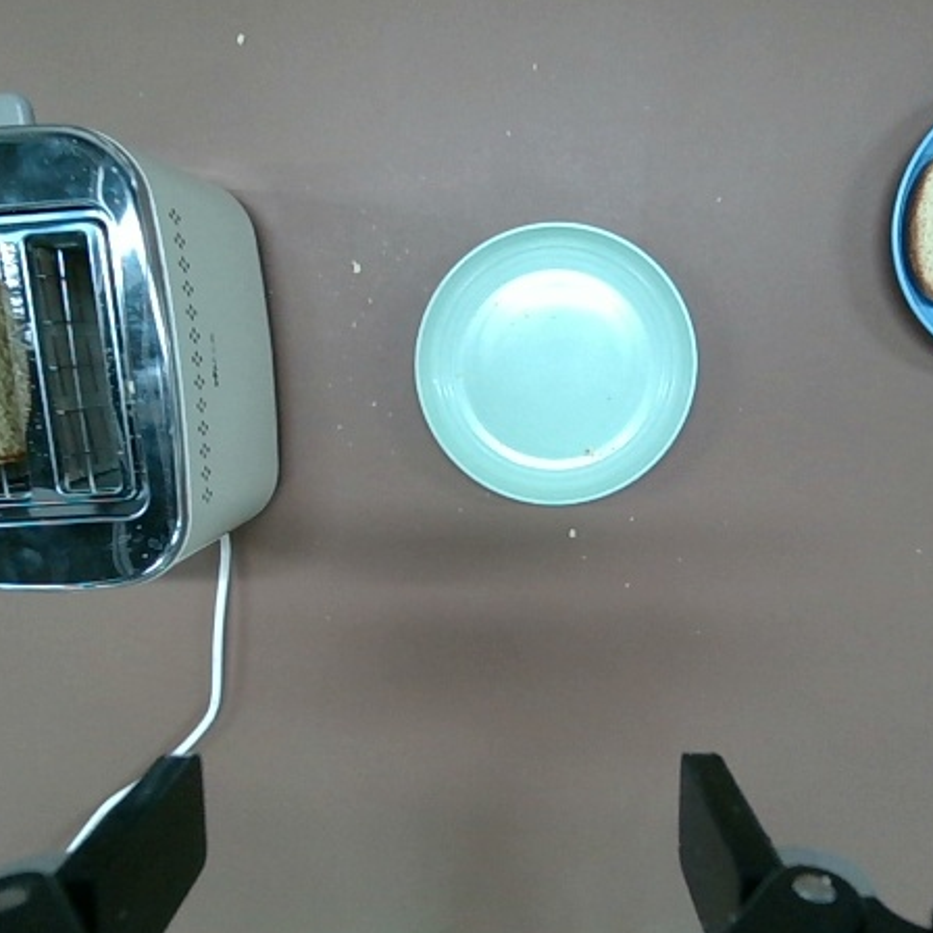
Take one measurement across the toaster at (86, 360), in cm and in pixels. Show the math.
Actual span ≈ 24.3 cm
Edge pixels: (46, 126), (125, 582)
Span in the image = √((125 - 46)² + (582 - 126)²) = 463 px
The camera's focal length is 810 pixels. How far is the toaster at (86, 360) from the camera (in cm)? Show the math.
Distance = focal length · actual span / span in the image = 810 · 24.3 / 463 = 42.5 cm
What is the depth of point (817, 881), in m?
0.104
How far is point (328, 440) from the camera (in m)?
0.613
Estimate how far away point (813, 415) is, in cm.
59.1
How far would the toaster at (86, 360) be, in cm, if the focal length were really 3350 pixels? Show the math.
Distance = focal length · actual span / span in the image = 3350 · 24.3 / 463 = 175.8 cm
